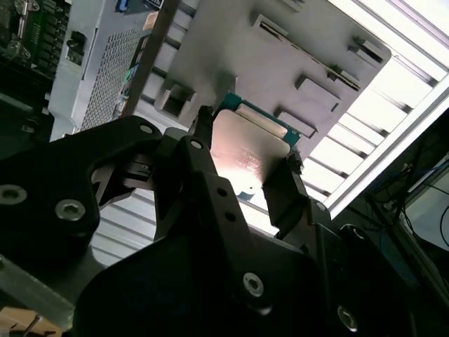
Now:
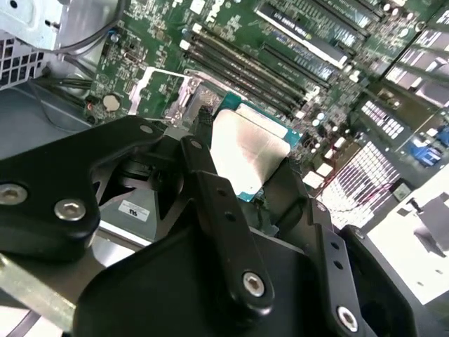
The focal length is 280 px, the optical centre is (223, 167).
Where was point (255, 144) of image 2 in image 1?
moved
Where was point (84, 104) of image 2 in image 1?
out of view
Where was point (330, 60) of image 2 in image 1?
out of view
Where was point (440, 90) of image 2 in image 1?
out of view
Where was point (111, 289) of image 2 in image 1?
on the gripper
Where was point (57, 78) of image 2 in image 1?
out of view
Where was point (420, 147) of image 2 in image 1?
out of view
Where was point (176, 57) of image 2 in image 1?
out of view
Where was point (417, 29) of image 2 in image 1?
out of view
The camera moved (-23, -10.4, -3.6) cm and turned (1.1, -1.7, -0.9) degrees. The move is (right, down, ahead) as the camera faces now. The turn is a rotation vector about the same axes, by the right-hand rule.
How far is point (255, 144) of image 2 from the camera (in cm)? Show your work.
In image 1: it moved, so can't triangulate
Depth: about 14.7 cm
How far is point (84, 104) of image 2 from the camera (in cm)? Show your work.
In image 1: out of view, so can't triangulate
Depth: about 36.3 cm
